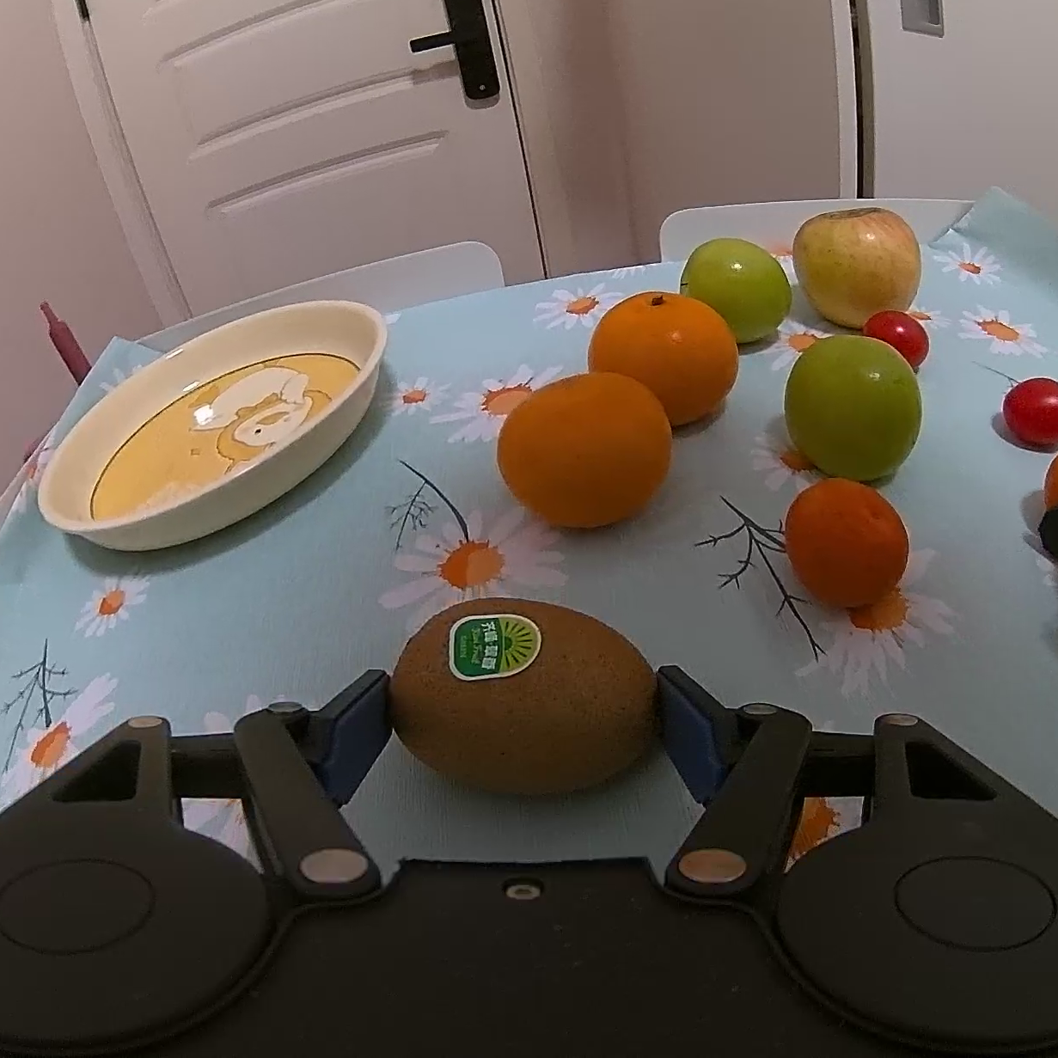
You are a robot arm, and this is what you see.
Operator: Could you tell me the width of the kiwi?
Robot: 5.9cm
Operator: Next, the distance between the orange @ (668,342) and the large yellow-red apple @ (859,264).
Robot: I get 13.1cm.
